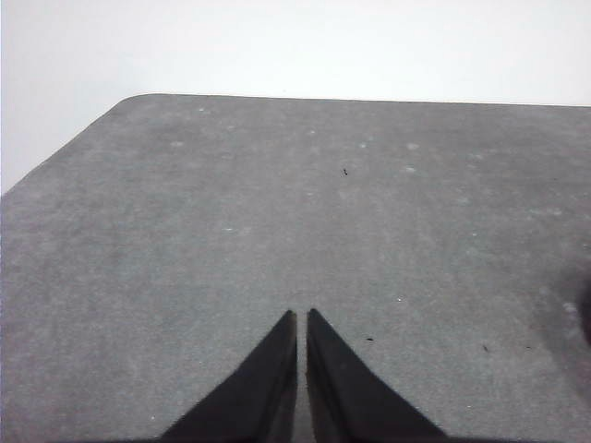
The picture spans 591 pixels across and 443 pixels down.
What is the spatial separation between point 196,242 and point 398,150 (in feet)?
0.977

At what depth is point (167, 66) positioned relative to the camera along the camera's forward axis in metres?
0.686

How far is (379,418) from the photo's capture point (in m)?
0.071

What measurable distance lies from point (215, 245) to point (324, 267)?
9.5 cm

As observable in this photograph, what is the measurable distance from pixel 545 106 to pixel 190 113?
581 mm

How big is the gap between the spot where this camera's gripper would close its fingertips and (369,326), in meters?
0.169

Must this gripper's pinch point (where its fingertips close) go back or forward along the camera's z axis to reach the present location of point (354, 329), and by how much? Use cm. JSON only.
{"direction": "forward", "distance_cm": 15.6}

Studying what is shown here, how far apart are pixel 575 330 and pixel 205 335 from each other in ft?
0.809

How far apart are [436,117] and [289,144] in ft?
0.824

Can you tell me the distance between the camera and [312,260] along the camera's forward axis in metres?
0.341

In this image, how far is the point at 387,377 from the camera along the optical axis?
24.8 cm

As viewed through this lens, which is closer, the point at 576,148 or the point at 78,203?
the point at 78,203

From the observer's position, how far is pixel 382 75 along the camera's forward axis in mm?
689

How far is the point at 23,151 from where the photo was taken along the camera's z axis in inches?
29.85

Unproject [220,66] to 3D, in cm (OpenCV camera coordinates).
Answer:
(-13.4, -25.3, 68.5)

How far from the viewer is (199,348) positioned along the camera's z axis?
10.41 inches

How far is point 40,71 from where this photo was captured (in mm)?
687

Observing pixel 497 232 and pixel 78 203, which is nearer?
pixel 497 232

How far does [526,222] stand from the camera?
1.304 ft

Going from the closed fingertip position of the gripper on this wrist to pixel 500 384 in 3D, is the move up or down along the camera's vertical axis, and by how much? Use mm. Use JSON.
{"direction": "down", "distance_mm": 65}

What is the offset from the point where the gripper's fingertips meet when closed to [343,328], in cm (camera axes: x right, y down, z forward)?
(2.6, 4.1, 15.7)

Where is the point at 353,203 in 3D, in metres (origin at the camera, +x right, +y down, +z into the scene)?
(0.051, -0.019, 0.421)

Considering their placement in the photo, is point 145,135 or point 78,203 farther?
point 145,135

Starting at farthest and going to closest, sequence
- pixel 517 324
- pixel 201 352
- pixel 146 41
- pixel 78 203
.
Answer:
pixel 146 41
pixel 78 203
pixel 517 324
pixel 201 352

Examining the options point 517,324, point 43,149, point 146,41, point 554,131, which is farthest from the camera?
point 43,149

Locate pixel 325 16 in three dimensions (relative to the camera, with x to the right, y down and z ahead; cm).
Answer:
(3.5, -31.5, 64.3)

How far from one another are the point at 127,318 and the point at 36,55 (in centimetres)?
59.7
